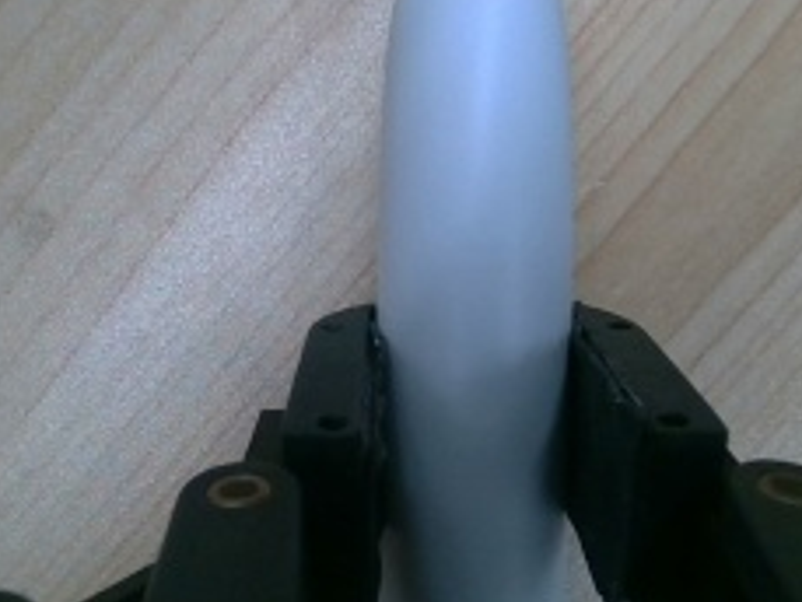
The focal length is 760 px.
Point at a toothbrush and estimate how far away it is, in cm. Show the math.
Position in the image: (478, 134)
Edges: (383, 325), (569, 325)
Size in pixels = 569 − 383 = 186 px
True size ≈ 2.1 cm
Distance = focal length × true size / size in pixels = 760 × 2.1 / 186 = 8.6 cm
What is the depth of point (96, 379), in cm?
10.9
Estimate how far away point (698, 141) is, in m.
0.107
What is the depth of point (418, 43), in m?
0.081
